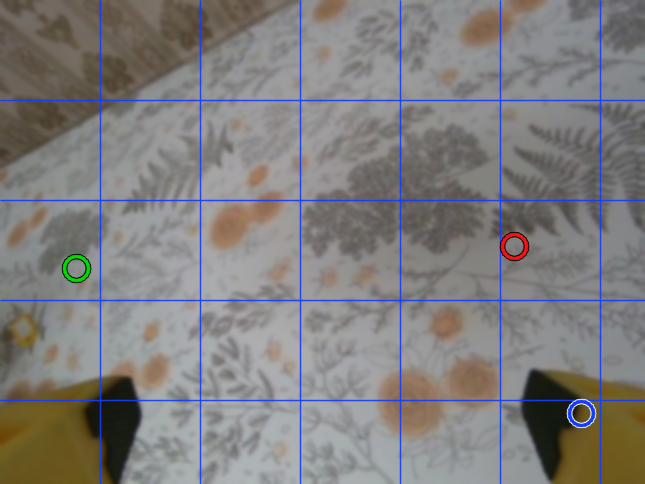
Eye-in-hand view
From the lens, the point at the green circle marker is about 44.5 cm away.
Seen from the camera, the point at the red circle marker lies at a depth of 25.4 cm.
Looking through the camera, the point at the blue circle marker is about 7.4 cm away.
